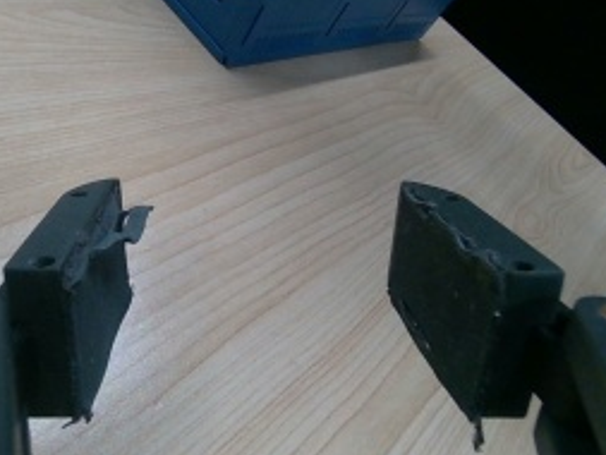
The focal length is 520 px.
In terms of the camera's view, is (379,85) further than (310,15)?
Yes

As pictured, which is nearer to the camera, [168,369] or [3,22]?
[168,369]

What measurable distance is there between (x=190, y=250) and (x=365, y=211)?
10.8 centimetres

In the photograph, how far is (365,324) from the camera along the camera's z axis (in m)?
0.225

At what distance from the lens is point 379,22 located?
38.7 centimetres

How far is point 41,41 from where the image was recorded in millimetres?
222

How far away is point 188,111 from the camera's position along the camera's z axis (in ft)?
0.812

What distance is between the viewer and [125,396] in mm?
152

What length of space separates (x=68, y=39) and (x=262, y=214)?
0.408 feet

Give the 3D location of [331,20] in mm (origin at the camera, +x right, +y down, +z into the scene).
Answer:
(17, -129, 330)

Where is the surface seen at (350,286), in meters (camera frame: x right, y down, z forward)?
(0.020, 0.026, 0.234)

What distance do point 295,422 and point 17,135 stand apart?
14.7 centimetres

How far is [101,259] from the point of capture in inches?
3.30

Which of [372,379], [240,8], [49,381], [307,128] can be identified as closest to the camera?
[49,381]

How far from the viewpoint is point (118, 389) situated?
15.2 cm

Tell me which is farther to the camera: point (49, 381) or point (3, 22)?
point (3, 22)

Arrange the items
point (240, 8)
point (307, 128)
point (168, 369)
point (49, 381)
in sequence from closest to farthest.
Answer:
1. point (49, 381)
2. point (168, 369)
3. point (240, 8)
4. point (307, 128)

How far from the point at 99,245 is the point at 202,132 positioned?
0.546ft

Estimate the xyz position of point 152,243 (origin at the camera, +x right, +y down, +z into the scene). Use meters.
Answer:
(-0.057, 0.006, 0.190)

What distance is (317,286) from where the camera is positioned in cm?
22.3

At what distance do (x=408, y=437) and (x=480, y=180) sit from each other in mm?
211

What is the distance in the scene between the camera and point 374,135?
0.328 m

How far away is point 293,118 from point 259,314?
0.134 metres
